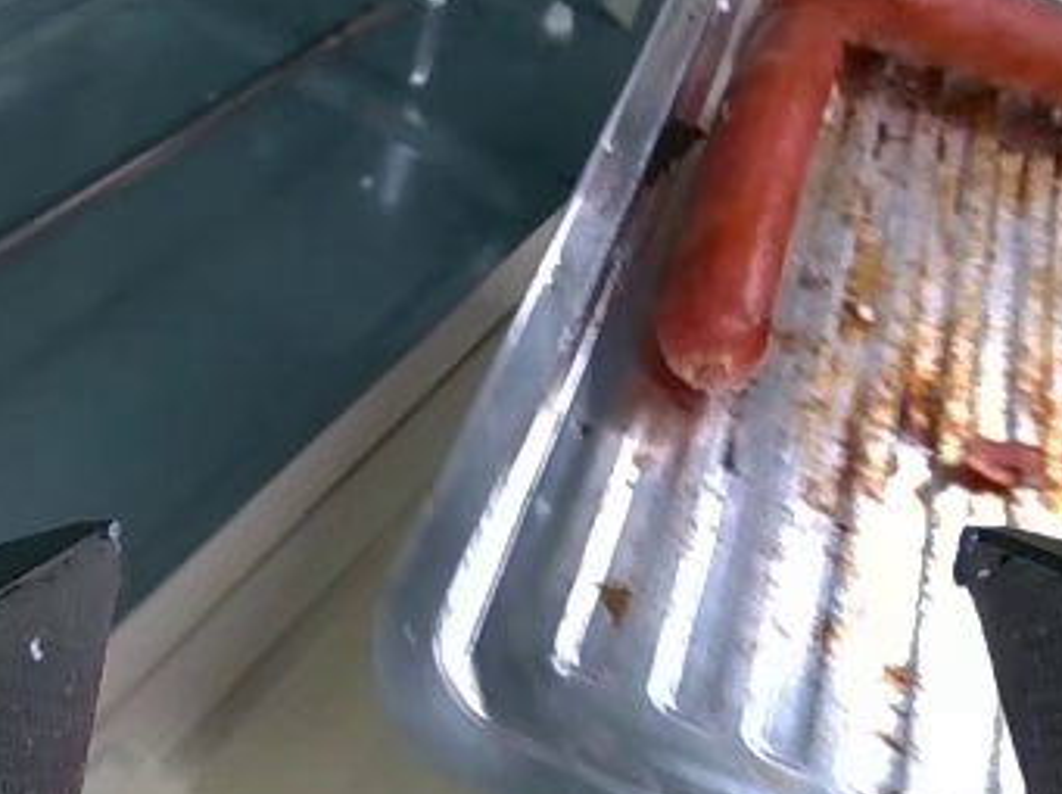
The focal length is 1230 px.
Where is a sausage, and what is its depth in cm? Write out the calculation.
Position in the image: (720, 284)
Edge pixels: (698, 183), (797, 209)
Apparent size = √((797 − 698)² + (209 − 183)²) = 102 px
Real size ≈ 1.7 cm
Distance from the camera = focal length × real size ÷ apparent size = 1230 × 1.7 ÷ 102 = 20.5 cm
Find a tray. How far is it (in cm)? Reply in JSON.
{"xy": [677, 627], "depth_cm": 16.7}
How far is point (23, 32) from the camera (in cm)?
32.7
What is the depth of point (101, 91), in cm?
32.7
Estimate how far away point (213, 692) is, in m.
0.239
